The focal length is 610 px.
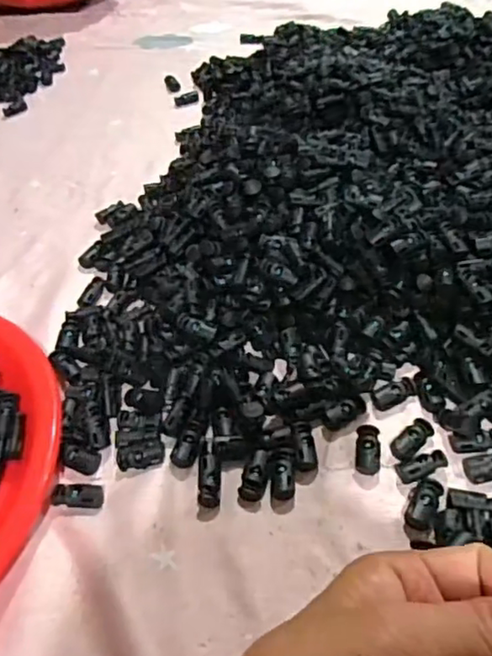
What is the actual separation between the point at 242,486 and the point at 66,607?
10.6 cm

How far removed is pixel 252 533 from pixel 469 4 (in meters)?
0.76

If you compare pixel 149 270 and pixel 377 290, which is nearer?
pixel 377 290

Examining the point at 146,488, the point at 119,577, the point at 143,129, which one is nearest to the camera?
the point at 119,577

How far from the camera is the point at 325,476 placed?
34.9 cm

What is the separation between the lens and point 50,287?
47.0 cm

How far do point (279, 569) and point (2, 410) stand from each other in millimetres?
191

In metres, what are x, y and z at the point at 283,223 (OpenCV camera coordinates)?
(0.026, -0.075, 0.429)

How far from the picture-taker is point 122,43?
776 mm

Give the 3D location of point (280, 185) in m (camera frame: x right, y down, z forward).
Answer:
(0.026, -0.107, 0.449)

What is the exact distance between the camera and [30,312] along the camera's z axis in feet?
1.48

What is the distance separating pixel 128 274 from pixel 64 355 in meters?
0.08

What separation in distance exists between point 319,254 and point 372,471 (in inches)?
5.76

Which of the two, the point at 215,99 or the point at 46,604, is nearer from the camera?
the point at 46,604

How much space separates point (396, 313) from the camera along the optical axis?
406 millimetres

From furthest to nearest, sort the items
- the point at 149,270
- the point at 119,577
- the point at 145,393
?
the point at 149,270
the point at 145,393
the point at 119,577

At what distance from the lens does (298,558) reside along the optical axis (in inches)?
12.59

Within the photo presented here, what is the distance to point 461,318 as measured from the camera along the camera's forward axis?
1.281 ft

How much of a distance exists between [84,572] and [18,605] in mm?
35

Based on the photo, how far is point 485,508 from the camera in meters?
0.32

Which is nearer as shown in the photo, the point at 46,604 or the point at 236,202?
the point at 46,604

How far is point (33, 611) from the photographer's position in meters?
0.31

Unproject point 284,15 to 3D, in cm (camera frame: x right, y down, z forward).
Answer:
(5.1, -41.4, 78.5)
